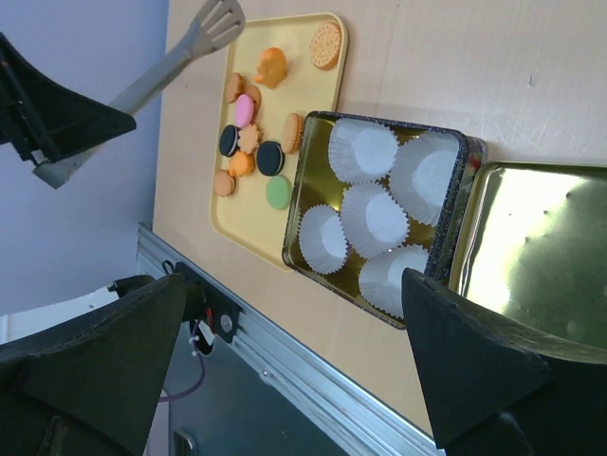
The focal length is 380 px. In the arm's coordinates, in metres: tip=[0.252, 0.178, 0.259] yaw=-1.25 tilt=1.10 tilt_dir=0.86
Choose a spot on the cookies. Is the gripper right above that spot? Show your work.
Cookies: pixel (251, 138)
Spot straight below the gripper: (499, 251)
Gap right in the picture ~ -0.303 m
Gap up in the picture ~ 0.144 m
Picture right, in the arm's axes = (cos(yaw), sin(yaw)) = (cos(-1.25), sin(-1.25)) = (0.315, -0.949)
Picture up, in the arm's axes = (-sin(yaw), cos(yaw)) = (0.949, 0.315)
Move = gap right * picture right + gap up * picture up = -0.303 * (0.315, -0.949) + 0.144 * (0.949, 0.315) = (0.041, 0.333) m
Target = tip + move = (0.252, 0.178) + (0.041, 0.333) = (0.293, 0.511) m
Length of the move = sqrt(0.041**2 + 0.333**2) = 0.336 m
Lined up (within 0.02 m)? 0.336 >= 0.02, so no
